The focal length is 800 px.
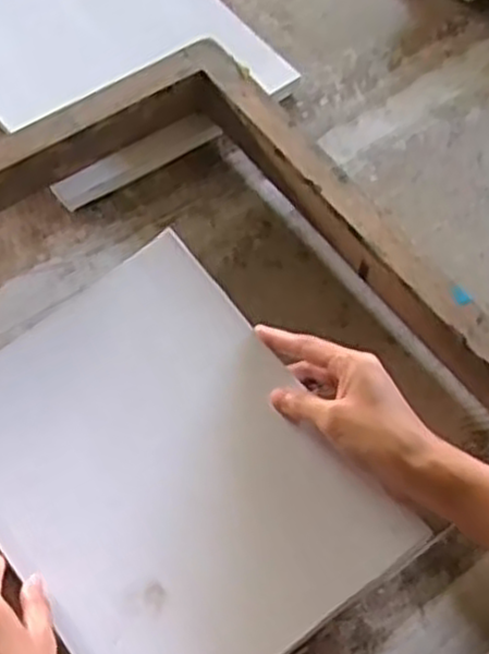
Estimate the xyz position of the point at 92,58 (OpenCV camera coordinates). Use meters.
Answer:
(-0.127, -0.218, 0.691)

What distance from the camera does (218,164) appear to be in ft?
2.154

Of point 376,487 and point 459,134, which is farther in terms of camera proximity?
point 459,134

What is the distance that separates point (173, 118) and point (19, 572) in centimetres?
36.6

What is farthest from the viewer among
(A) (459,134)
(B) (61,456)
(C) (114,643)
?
(A) (459,134)

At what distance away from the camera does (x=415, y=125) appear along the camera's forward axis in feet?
2.284

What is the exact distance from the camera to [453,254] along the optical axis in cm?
62.1

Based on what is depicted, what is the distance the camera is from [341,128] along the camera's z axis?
0.686 m

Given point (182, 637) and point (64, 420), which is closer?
point (182, 637)

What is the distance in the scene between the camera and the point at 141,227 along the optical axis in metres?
0.627

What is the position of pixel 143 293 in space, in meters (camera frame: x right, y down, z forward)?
(-0.070, -0.021, 0.554)

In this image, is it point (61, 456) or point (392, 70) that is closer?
point (61, 456)

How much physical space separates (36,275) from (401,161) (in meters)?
0.305

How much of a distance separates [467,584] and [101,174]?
1.308 feet

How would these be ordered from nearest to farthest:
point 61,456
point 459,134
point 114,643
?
1. point 114,643
2. point 61,456
3. point 459,134

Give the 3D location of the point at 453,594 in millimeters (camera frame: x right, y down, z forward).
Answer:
(130, 167, 487)

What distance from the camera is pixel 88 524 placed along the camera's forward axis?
485 mm

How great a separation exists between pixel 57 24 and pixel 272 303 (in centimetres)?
32.4

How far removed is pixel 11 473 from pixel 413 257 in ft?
0.994

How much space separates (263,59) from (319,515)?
401mm

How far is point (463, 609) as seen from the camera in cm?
48.2

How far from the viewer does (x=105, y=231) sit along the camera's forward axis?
0.624 m

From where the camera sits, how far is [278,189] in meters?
0.634
